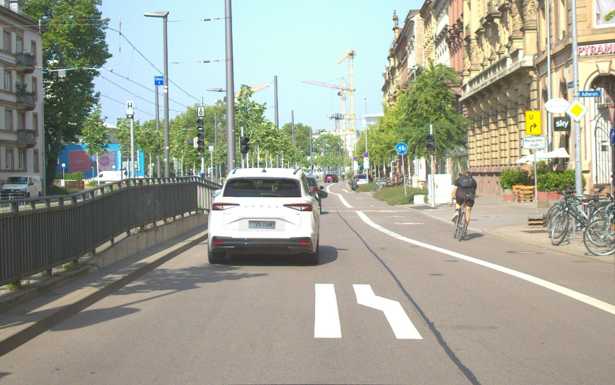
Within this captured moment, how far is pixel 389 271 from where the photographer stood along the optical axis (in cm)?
1717

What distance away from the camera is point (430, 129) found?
55.6 metres

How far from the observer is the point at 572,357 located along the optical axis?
9.38 meters

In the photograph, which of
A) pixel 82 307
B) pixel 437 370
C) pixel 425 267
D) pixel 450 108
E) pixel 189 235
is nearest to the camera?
pixel 437 370

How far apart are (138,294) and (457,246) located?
10.7 meters

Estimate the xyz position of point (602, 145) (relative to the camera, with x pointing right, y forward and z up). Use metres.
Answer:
(11.33, 41.83, 1.62)

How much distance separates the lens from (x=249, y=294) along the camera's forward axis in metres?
13.8

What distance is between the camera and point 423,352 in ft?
31.1

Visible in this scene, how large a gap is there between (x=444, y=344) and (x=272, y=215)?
23.2ft

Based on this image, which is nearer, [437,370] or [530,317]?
[437,370]

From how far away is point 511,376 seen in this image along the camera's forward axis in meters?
8.41

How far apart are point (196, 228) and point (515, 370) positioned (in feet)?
55.6

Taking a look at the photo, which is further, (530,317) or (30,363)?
(530,317)

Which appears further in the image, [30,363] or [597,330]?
[597,330]

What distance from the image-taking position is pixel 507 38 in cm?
6325

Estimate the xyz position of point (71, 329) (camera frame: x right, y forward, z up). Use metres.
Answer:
(-2.26, 10.58, -1.35)

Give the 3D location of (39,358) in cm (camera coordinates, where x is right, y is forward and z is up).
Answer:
(-216, 893, -137)

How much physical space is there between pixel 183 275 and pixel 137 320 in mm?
4914

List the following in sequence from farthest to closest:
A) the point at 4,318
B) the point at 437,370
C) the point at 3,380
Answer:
the point at 4,318, the point at 437,370, the point at 3,380

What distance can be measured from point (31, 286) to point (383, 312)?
12.6ft

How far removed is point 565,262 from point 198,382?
12.6 metres

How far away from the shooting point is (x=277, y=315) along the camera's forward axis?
11.7 metres

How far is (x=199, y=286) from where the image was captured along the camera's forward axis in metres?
14.6
